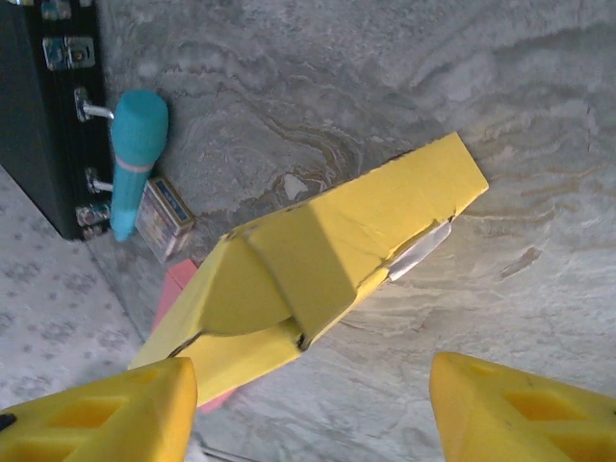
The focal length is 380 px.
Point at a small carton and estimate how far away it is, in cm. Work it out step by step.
Pixel: (166, 221)
Opposite edges: (143, 190), (182, 247)
Apparent size = √((182 - 143)² + (247 - 190)²) = 69 px
Actual size ≈ 7.1 cm
Distance = focal length × actual size / apparent size = 380 × 7.1 / 69 = 39.1 cm
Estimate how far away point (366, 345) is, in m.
0.283
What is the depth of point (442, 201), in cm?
15.0
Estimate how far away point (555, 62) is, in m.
0.145
